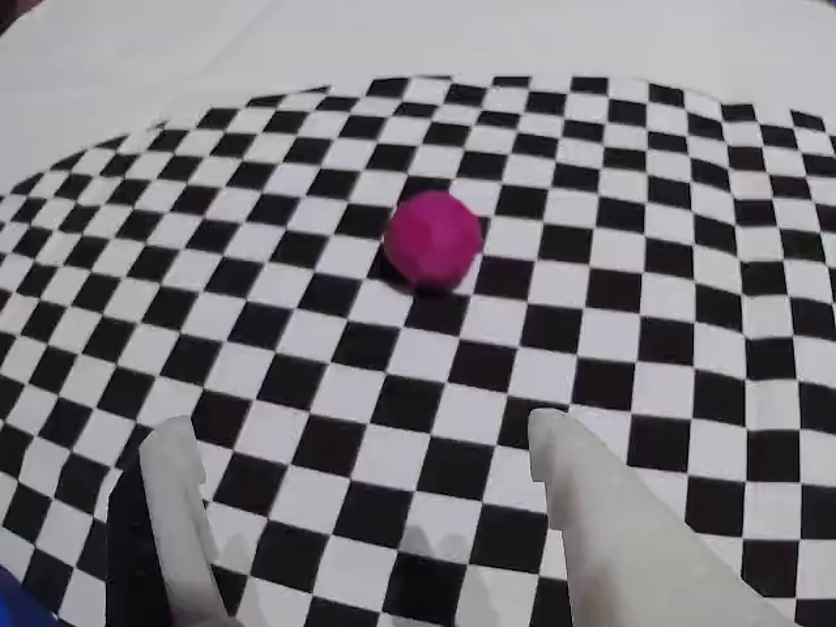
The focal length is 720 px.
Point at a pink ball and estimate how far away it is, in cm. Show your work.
Location: (434, 234)
Edge pixels: (406, 278), (458, 201)
Size in the image = sqrt((458 - 406)^2 + (278 - 201)^2) = 93 px
Actual size ≈ 3.2 cm
Depth = focal length * actual size / size in the image = 720 * 3.2 / 93 = 24.8 cm
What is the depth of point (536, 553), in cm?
19.0
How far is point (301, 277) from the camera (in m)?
0.26
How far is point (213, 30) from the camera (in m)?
0.41
